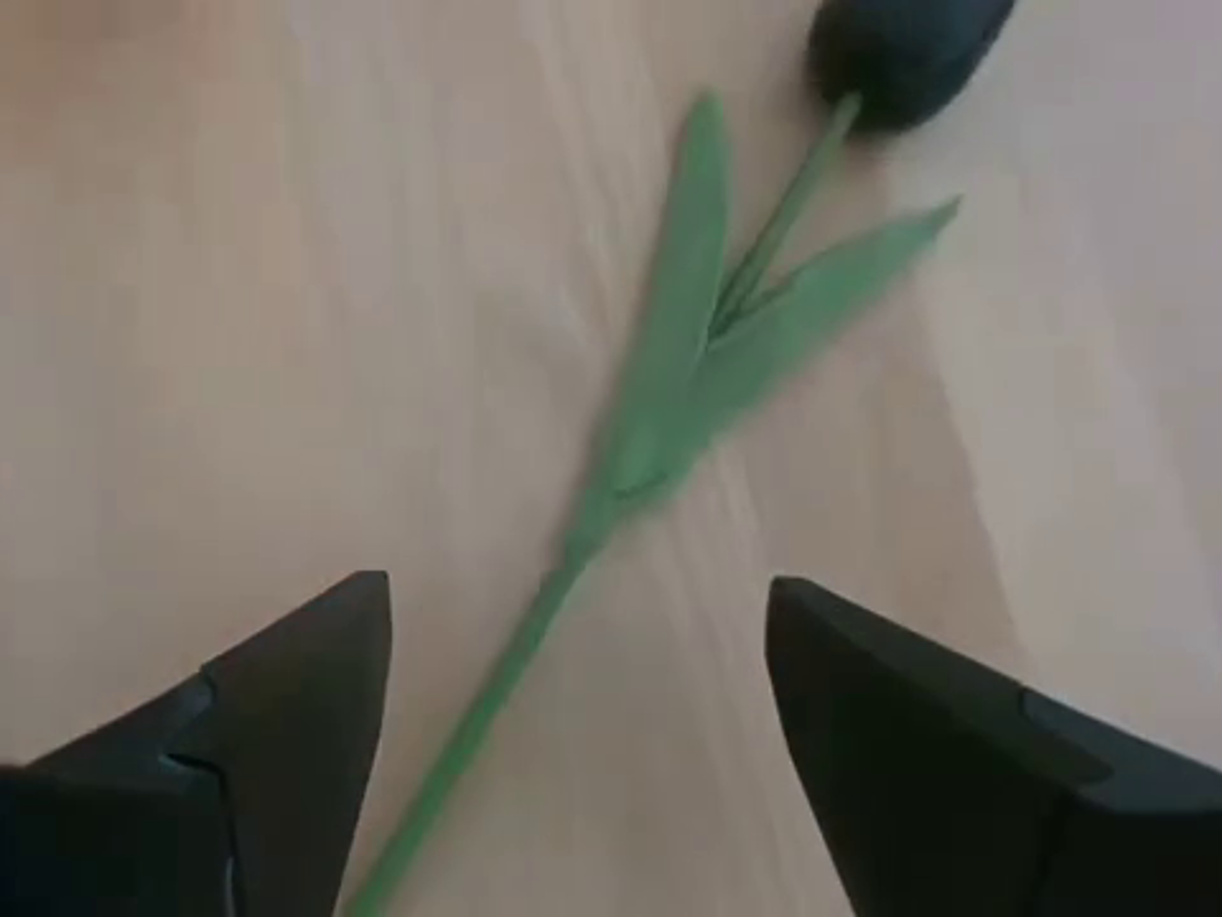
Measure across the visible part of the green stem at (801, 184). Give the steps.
Physical size ≈ 5.5 cm
Edges: (712, 335), (855, 94)
Apparent size = √((855 - 712)² + (335 - 94)²) = 280 px
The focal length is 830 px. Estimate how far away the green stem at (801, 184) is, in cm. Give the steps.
Depth = focal length × physical size / apparent size = 830 × 5.5 / 280 = 16.3 cm
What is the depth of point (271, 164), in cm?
15.4
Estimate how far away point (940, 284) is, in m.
0.17
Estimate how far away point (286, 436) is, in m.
0.14
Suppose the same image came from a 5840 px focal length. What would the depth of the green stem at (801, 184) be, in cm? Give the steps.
Depth = focal length × physical size / apparent size = 5840 × 5.5 / 280 = 114.7 cm
